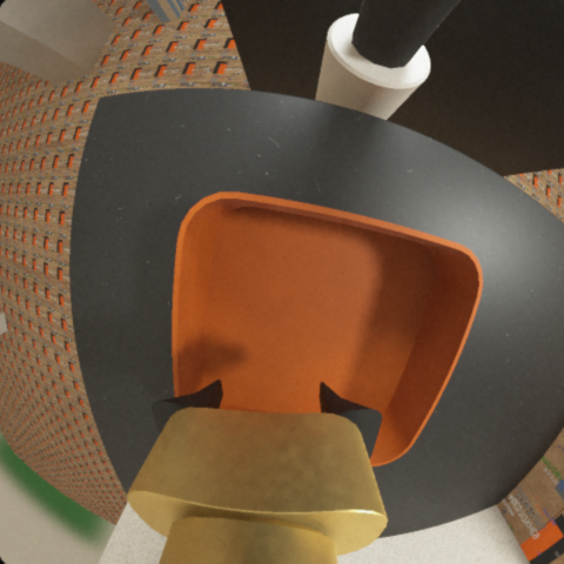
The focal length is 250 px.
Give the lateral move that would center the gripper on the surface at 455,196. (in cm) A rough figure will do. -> Right by 15 cm
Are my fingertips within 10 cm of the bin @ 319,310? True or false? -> True
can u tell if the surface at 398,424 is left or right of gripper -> Right
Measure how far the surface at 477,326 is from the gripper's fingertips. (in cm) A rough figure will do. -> Approximately 21 cm
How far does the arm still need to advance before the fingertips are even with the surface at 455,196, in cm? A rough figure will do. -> Approximately 5 cm
